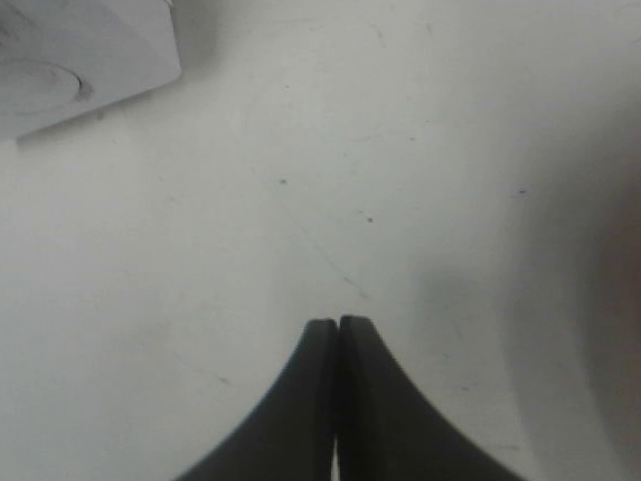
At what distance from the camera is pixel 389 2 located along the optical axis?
0.217 metres

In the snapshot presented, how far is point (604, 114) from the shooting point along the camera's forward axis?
197mm

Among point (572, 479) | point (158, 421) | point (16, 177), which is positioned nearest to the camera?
point (572, 479)

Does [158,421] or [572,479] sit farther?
[158,421]

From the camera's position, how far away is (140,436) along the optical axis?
8.39 inches

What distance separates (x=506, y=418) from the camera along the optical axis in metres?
0.193

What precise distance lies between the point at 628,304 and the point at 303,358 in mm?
141

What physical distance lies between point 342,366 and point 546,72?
0.154 metres

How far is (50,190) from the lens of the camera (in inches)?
9.19

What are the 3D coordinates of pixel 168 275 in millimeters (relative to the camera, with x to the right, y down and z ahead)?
(-59, 14, 219)

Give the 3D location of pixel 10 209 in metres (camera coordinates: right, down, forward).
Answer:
(-0.127, -0.013, 0.235)

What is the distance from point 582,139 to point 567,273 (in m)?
0.048

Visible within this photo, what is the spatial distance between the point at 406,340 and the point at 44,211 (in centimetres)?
15.4

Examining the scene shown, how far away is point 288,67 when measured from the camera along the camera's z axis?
0.221 m

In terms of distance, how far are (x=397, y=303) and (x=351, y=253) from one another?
2.5 centimetres

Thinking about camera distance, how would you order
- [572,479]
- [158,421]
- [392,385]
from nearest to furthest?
[392,385] → [572,479] → [158,421]

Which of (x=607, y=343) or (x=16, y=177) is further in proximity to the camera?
(x=16, y=177)

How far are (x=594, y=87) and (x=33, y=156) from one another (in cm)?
22.3

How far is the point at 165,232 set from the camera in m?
0.222

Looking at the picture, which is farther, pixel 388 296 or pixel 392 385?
pixel 388 296

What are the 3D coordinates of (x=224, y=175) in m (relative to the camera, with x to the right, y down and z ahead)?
(-0.038, -0.026, 0.220)

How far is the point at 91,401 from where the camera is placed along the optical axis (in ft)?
0.715

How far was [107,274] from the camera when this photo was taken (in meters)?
0.224
